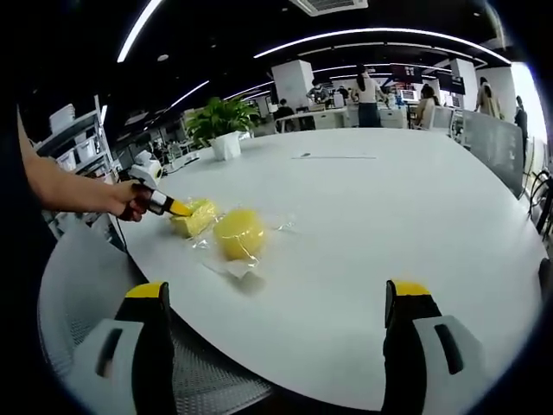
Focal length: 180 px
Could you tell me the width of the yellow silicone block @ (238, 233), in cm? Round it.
7 centimeters
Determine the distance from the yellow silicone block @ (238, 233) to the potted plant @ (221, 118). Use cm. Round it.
73 centimeters
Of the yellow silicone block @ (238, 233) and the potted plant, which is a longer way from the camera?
the potted plant
